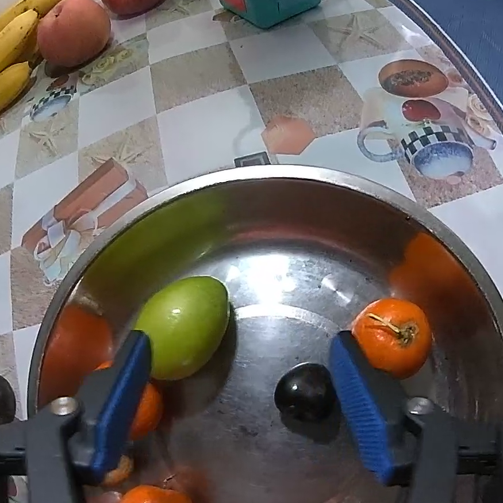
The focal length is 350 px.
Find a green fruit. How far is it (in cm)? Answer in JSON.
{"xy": [183, 319], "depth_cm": 14.8}
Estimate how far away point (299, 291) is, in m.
0.176
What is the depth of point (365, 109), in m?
0.203
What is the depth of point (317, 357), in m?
0.163
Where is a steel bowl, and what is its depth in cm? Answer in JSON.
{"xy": [302, 244], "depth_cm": 17.9}
